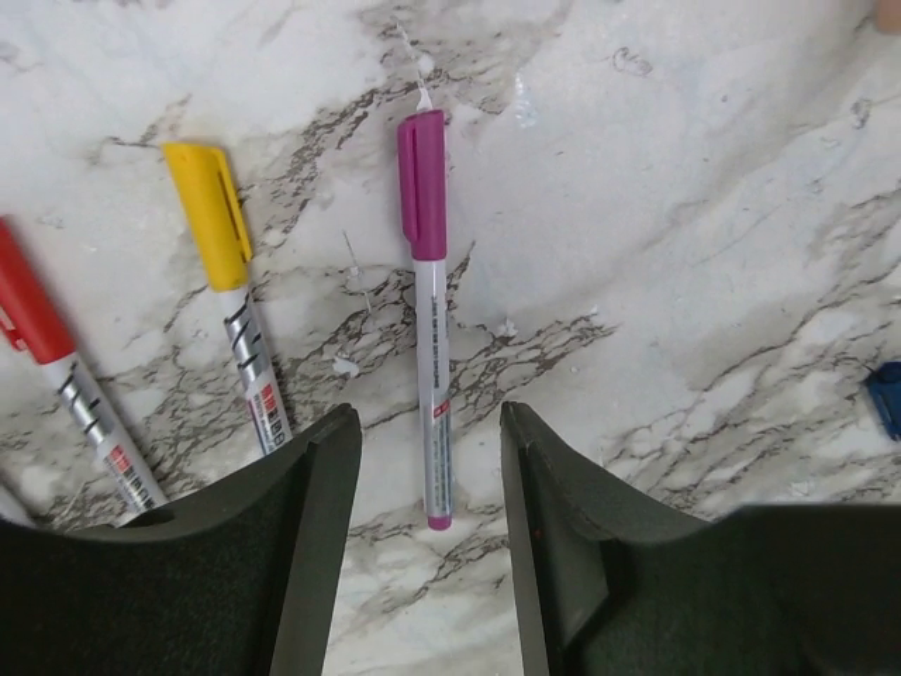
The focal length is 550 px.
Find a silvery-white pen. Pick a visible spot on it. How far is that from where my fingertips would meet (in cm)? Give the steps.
Where the fingertips would meet: at (428, 414), depth ≈ 14.9 cm
Silvery-white pen: at (420, 133), depth ≈ 15.1 cm
Ahead = object depth - fingertip depth = 15.1 - 14.9 = 0.2 cm
Right of the fingertips ≈ -0.3 cm
Down from the fingertips ≈ -7.7 cm
Total distance = √(ahead² + right² + down²) = √(0.2² + (-0.3)² + (-7.7)²) = 7.7 cm
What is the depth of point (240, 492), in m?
0.085
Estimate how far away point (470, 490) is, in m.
0.208
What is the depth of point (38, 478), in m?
0.184
